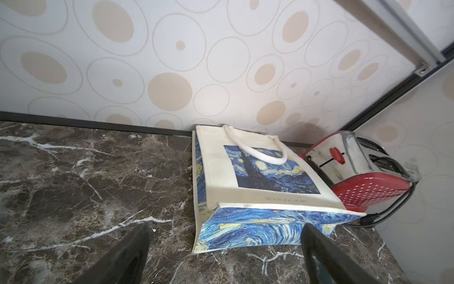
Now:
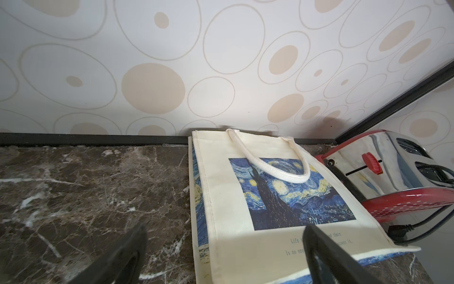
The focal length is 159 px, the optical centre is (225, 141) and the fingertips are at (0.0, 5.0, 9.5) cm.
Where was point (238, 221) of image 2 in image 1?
[227, 180]
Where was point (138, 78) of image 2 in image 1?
[160, 83]
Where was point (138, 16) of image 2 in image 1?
[166, 43]
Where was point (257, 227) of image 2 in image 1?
[241, 185]
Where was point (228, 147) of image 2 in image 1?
[224, 138]
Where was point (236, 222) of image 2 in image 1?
[225, 180]
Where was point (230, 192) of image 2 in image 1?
[222, 163]
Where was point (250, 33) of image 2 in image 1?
[239, 55]
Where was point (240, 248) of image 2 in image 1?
[227, 194]
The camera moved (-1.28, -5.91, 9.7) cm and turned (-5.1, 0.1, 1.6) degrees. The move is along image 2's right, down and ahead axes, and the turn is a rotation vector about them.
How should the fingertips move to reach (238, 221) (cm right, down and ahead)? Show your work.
Same point in image 1: (227, 180)
Lens distortion: small
Corrected for the turn = (227, 180) rotated by (5.1, -0.1, -1.6) degrees = (228, 165)
Disparity in y = 165 - 221 = -56 px
Pixels from centre = 165 - 141 = 24 px
Depth = (focal length * move down - pixels from centre * move ahead) / disparity = (159 * (-5.91) - 24 * 9.7) / (-56) = (-939.69 - 232.8) / (-56) = -1172.49 / (-56) = 20.9 cm
Right of the camera ~ 1.7 cm
Down from the camera ~ 9.8 cm
From the fingertips = (right, down, depth) - fingertips = (1.7, 9.8, 20.9) - (0.0, 5.0, 9.5) = (1.7, 4.8, 11.4) cm
Between the fingers? no
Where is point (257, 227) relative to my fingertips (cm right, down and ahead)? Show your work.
Same point in image 1: (241, 185)
Lens distortion: small
Corrected for the turn = (241, 185) rotated by (5.1, -0.1, -1.6) degrees = (241, 170)
Disparity in y = 170 - 227 = -57 px
Pixels from centre = 170 - 141 = 29 px
Depth = (focal length * move down - pixels from centre * move ahead) / disparity = (159 * (-5.91) - 29 * 9.7) / (-57) = (-939.69 - 281.3) / (-57) = -1220.99 / (-57) = 21.4 cm
Right of the camera ~ 4.4 cm
Down from the camera ~ 10.8 cm
From the fingertips = (right, down, depth) - fingertips = (4.4, 10.8, 21.4) - (0.0, 5.0, 9.5) = (4.4, 5.8, 11.9) cm
Between the fingers? no
